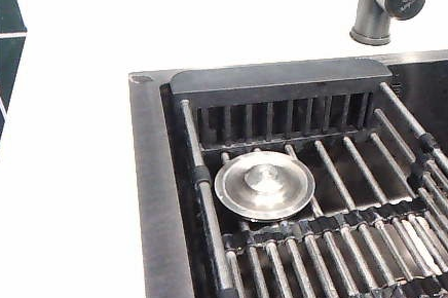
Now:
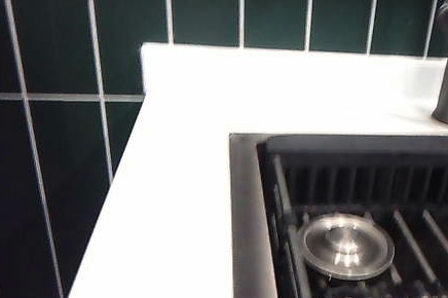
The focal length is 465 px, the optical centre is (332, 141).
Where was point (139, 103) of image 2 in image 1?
[21, 39]
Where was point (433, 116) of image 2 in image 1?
[351, 35]
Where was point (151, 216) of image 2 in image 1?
[46, 189]
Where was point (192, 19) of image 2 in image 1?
out of view
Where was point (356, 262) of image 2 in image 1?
[277, 202]
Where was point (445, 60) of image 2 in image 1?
out of view
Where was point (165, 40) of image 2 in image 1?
out of view
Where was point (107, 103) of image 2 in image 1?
out of view
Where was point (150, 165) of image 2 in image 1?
[39, 125]
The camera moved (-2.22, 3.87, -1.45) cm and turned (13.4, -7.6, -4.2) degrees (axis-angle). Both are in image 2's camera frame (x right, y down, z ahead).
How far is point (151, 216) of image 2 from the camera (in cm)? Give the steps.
Same point in image 1: (46, 189)
Lens distortion: small
Corrected for the turn = (46, 189) rotated by (-13.4, 7.6, 4.2) degrees = (108, 277)
Shift in y = 277 − 216 = 61 px
Pixels from centre = 277 − 141 = 136 px
Depth = (focal length × move down − pixels from centre × move ahead) ÷ shift = (465 × 3.87 − 136 × (-1.45)) ÷ 61 = (1799.55 − (-197.2)) ÷ 61 = 1996.75 ÷ 61 = 32.7 cm
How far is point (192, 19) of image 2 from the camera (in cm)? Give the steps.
Same point in image 1: out of view, so can't triangulate
Estimated depth ≈ 52.3 cm
